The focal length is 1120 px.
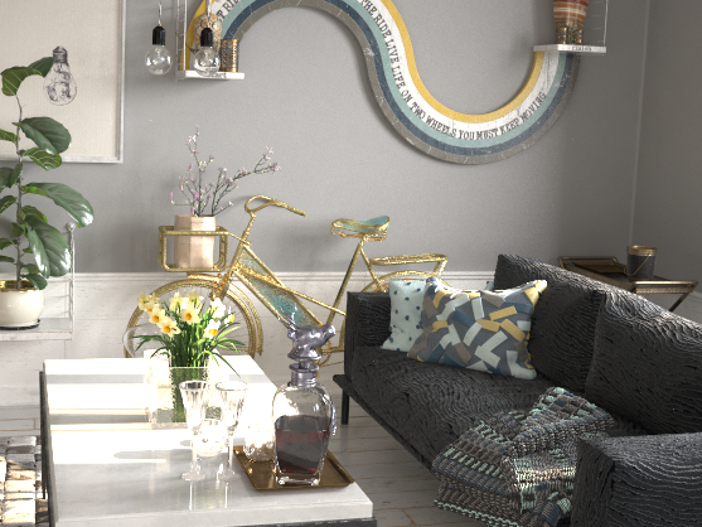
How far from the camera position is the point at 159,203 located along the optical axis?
5047 millimetres

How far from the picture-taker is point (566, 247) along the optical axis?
5665 mm

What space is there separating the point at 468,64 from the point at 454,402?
2.08 metres

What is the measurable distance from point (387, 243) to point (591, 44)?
4.69ft

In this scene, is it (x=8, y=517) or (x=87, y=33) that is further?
(x=87, y=33)

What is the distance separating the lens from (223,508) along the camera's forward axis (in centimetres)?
250

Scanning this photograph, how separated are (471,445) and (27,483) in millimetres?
1619

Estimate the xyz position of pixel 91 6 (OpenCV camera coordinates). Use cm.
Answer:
(-113, -112, 481)

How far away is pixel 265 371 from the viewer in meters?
5.31

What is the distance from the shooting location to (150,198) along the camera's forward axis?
5.03m

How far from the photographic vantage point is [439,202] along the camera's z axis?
17.8 feet

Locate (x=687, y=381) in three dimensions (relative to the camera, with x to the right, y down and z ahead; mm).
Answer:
(987, 345, 3295)

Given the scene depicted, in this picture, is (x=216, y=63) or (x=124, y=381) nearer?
(x=216, y=63)

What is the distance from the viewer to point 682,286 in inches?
197

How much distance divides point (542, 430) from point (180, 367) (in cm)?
107

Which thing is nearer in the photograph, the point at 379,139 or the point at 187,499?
the point at 187,499

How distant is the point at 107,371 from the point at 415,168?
2.21 m

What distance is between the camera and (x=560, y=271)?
4435mm

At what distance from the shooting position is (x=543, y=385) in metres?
4.13

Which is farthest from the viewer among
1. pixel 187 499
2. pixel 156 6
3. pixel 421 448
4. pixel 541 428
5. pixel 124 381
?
pixel 156 6

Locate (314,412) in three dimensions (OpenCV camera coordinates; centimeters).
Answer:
(-9, 35, 262)

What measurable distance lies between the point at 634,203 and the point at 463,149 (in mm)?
1003

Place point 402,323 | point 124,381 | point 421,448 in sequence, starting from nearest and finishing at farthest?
point 124,381 → point 421,448 → point 402,323
